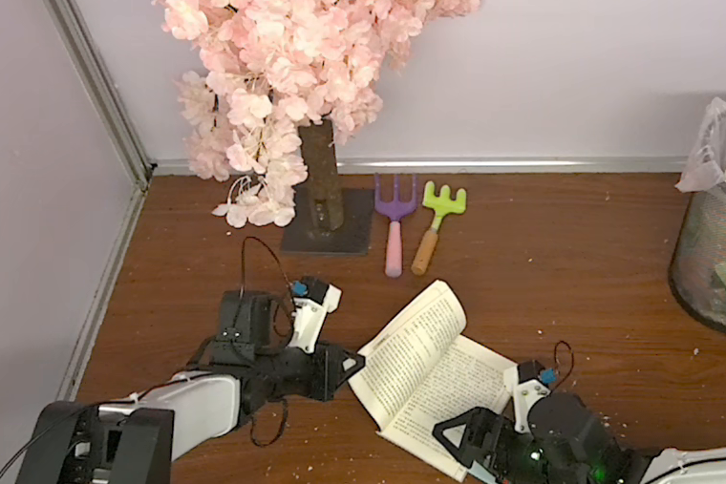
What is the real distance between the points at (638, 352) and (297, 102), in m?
0.605
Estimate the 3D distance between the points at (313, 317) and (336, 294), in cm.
4.3
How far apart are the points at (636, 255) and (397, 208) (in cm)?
39.9
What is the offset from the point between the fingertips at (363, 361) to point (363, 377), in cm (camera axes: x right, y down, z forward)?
0.1, 2.0, -0.9
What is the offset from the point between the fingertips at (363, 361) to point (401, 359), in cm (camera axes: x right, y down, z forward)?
5.2, -0.4, -0.8
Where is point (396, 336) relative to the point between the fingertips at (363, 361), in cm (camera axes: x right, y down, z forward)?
4.5, -3.2, 0.6
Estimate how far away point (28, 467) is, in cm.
47.9
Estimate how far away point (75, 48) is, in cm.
104.5
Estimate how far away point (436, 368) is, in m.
0.967
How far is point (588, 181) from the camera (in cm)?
119.8
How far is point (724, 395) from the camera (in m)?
0.956
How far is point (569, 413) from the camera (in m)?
0.689
